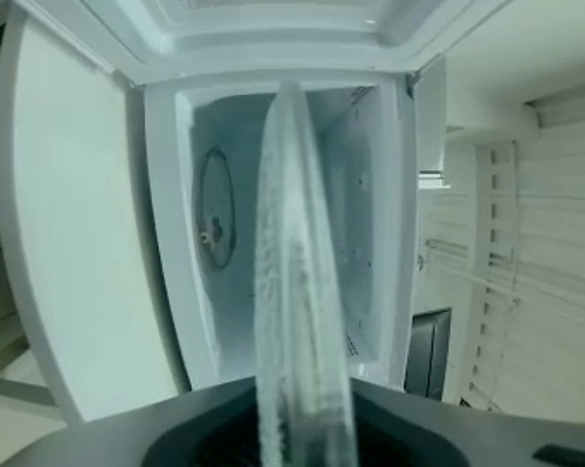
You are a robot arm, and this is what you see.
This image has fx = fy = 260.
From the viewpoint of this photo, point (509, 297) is 2.07 m away.
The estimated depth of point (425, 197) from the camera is 3.35 m.
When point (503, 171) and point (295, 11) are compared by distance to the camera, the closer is point (295, 11).
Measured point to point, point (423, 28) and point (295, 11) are 0.08 m apart.
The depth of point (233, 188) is 0.48 m.
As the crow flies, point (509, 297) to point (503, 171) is 1.24 m.
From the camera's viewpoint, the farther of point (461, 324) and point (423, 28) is point (461, 324).
